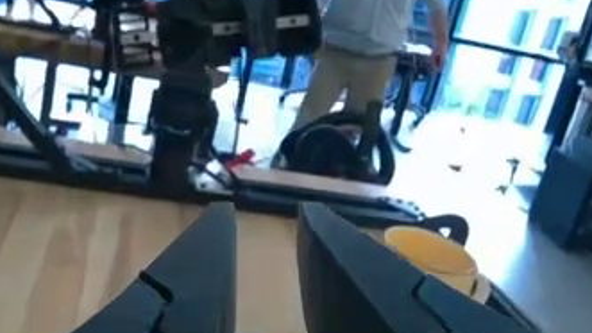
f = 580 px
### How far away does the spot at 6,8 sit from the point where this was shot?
Somewhere near 198.9 centimeters.

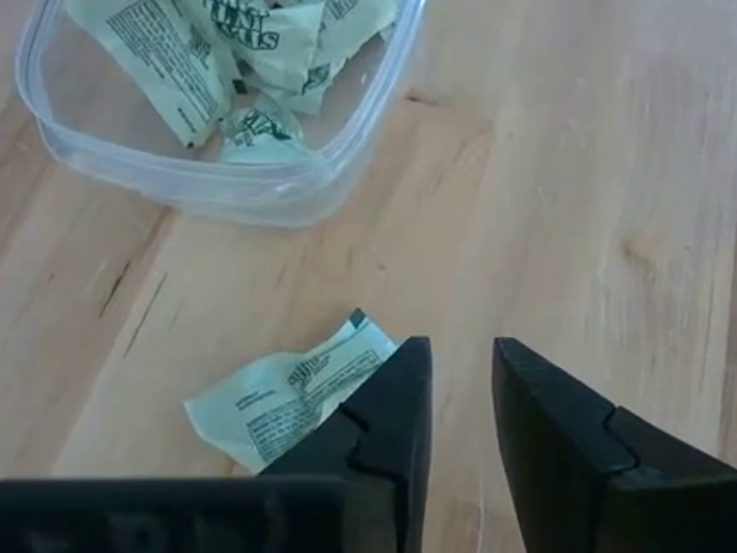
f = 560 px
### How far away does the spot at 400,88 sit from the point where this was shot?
Somewhere near 19.8 centimeters.

